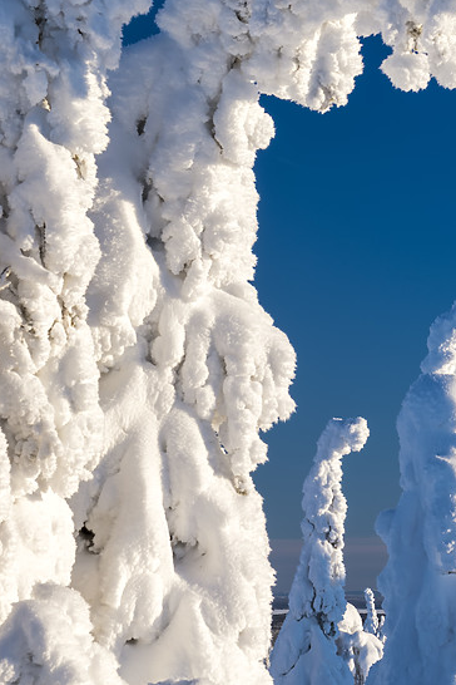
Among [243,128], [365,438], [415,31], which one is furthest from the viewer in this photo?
[365,438]

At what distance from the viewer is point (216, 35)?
4.38 metres

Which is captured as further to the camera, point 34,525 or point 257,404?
point 257,404

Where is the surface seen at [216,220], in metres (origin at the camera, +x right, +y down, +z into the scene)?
(-0.05, -0.50, 4.50)

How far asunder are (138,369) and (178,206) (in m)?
0.67

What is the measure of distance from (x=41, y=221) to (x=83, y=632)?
1.35 metres

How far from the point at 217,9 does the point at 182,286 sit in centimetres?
111

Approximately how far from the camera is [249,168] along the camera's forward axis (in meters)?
4.65

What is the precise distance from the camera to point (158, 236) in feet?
15.0

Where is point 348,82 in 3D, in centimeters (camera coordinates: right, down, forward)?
(48, -104, 434)

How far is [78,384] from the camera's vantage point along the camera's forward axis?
3959mm

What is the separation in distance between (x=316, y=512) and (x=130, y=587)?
19.2 metres

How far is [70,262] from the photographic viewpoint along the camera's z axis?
3.88 m

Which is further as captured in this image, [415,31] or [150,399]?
[150,399]

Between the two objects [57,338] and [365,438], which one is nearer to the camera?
[57,338]

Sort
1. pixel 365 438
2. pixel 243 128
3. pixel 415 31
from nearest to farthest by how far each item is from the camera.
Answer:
pixel 415 31 → pixel 243 128 → pixel 365 438

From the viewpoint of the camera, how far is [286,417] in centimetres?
458

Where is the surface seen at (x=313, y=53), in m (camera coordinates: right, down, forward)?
(0.33, -1.13, 4.28)

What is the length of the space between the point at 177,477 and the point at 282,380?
0.57 metres

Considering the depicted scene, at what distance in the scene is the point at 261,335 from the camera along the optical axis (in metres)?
4.56

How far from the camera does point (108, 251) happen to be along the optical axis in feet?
14.1

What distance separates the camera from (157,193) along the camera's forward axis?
4553 mm

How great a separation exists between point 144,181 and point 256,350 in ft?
2.75
